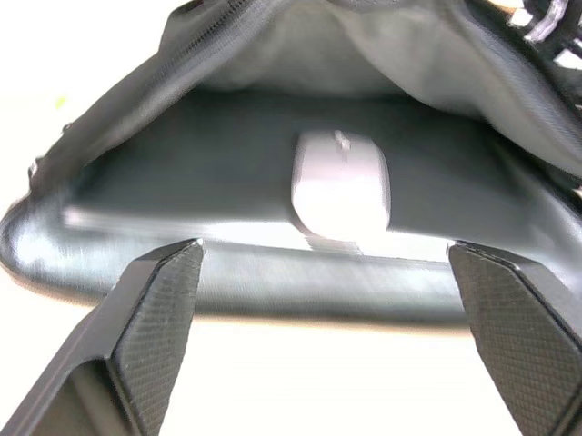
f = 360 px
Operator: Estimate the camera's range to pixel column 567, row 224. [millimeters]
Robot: 198 millimeters
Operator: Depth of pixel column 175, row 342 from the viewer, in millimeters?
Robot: 82 millimeters
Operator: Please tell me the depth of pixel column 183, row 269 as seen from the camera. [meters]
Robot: 0.091 meters
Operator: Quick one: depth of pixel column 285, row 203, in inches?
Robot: 7.9 inches
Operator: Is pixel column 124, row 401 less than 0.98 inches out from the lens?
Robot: Nope
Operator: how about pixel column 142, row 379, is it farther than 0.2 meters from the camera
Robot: Nope
